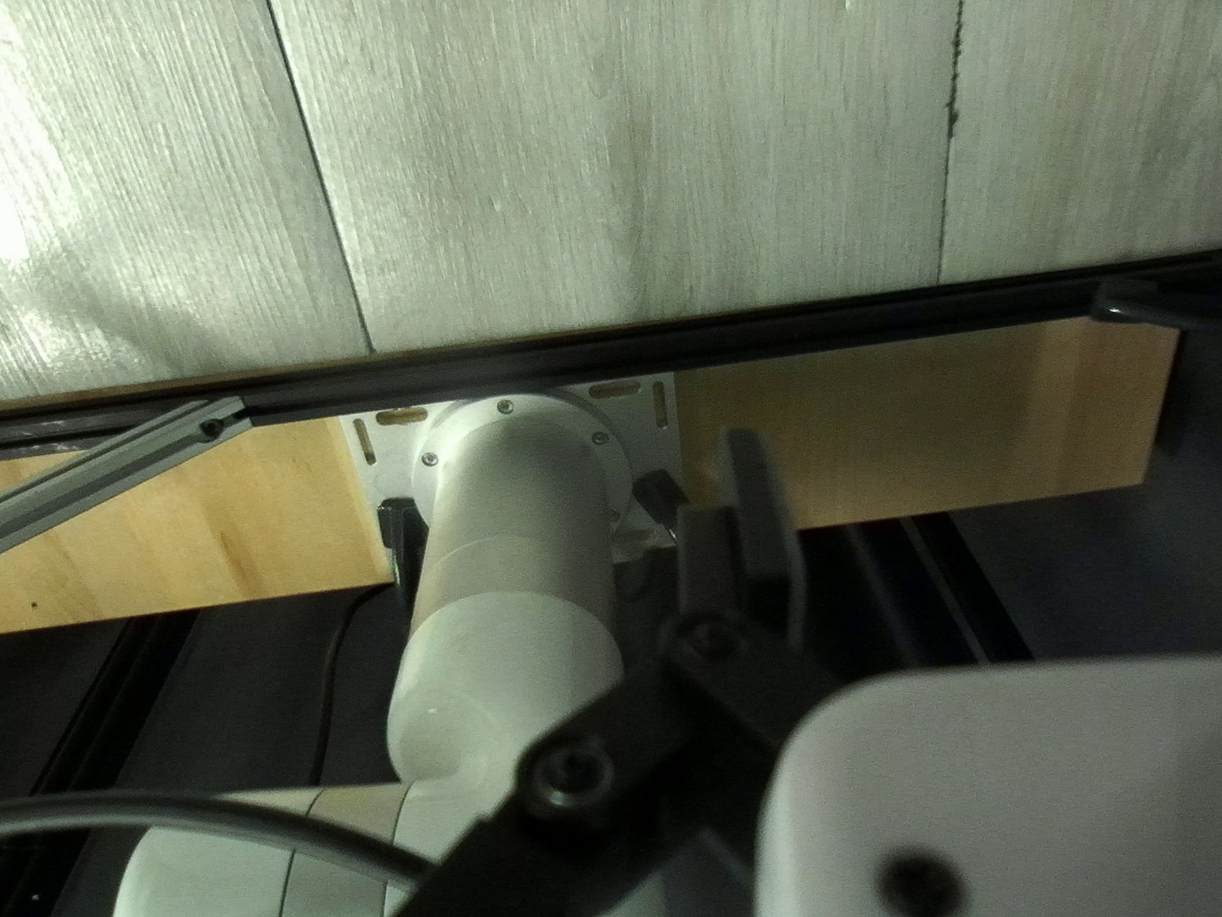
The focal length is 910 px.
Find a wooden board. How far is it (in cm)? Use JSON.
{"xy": [943, 426], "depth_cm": 54.0}
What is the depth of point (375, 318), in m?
0.478
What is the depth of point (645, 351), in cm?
48.8
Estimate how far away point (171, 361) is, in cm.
48.1
